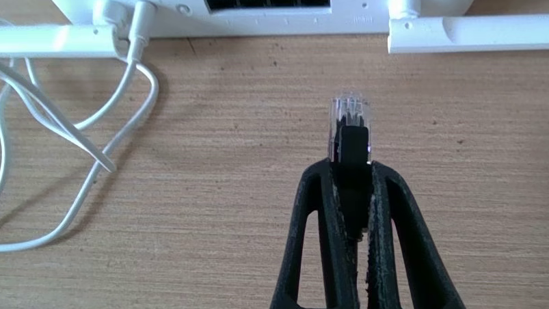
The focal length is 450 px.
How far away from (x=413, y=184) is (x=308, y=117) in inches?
2.12

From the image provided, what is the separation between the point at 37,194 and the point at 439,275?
0.591 ft

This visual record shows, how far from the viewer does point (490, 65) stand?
0.19 meters

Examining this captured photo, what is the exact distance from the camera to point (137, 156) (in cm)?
20.4

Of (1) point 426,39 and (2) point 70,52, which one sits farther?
(2) point 70,52

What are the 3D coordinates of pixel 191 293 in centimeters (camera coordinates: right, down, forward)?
(-3.2, 5.4, 17.2)

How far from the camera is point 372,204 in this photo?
0.11m

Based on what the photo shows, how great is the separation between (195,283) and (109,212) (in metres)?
0.05

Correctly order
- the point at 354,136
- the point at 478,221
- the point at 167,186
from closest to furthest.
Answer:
the point at 354,136 < the point at 478,221 < the point at 167,186

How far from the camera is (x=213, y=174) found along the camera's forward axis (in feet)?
0.63

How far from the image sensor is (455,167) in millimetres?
175

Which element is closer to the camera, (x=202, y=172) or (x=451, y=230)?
(x=451, y=230)

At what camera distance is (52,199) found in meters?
0.20

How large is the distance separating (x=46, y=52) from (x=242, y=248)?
125 millimetres

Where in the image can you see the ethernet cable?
[350,117]

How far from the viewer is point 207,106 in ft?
0.69

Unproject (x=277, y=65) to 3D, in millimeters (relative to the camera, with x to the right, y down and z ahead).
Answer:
(2, -41, 212)

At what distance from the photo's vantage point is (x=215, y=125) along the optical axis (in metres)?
0.20
